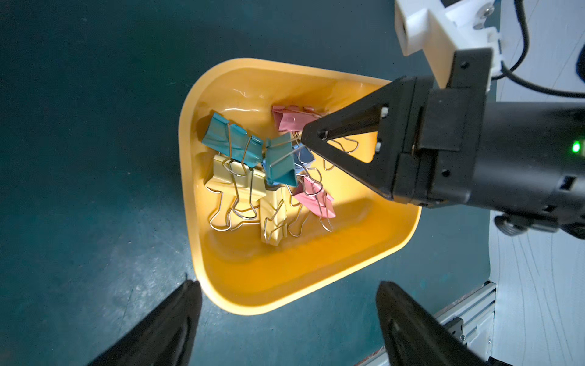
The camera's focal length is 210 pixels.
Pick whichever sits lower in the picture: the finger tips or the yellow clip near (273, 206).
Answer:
The finger tips.
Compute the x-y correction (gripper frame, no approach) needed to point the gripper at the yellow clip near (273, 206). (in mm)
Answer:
Left by 16 mm, down by 22 mm.
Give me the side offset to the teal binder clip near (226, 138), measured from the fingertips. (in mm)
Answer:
Left by 54 mm.
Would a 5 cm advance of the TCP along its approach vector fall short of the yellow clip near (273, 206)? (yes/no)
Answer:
Yes.
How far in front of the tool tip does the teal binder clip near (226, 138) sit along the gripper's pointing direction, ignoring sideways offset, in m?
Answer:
About 0.108 m.
